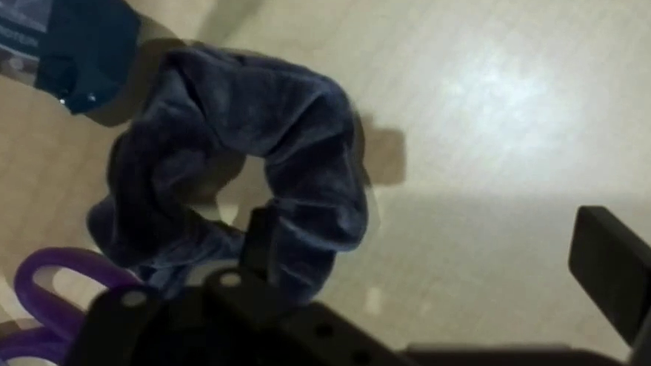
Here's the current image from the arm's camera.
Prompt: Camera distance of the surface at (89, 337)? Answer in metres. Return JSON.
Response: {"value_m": 0.097}

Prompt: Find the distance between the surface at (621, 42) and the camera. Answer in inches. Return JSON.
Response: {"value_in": 9.0}

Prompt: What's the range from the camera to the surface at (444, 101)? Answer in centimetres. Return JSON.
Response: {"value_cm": 22.1}

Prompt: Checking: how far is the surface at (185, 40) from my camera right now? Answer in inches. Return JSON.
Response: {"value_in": 7.8}

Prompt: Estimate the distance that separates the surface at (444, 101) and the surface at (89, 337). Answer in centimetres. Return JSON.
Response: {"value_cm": 16.5}

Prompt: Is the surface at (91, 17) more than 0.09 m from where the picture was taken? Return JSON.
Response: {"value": true}

